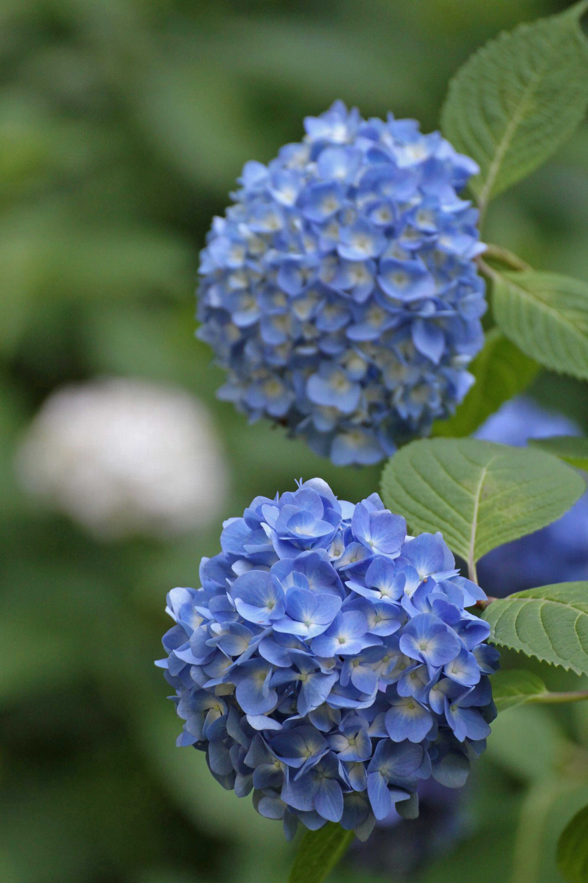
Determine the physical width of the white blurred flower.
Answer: Roughly 160 mm.
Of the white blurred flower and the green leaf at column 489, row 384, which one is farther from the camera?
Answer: The white blurred flower.
